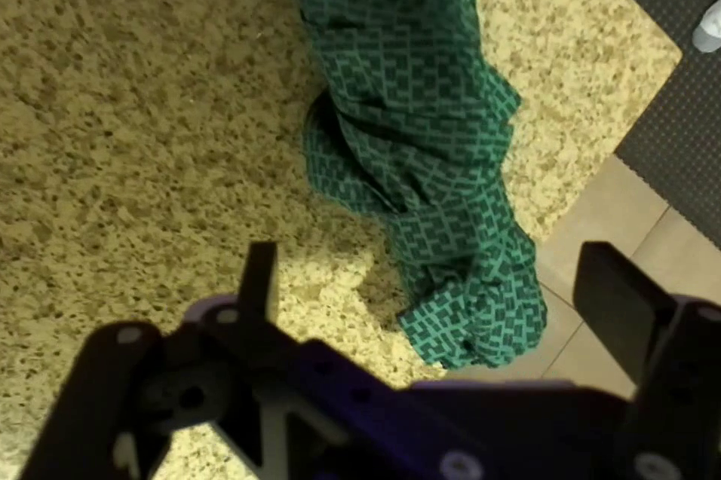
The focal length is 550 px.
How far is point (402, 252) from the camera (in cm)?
24.5
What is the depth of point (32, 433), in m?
0.263
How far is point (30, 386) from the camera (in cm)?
25.7
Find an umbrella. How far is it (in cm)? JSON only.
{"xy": [415, 110], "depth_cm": 21.1}
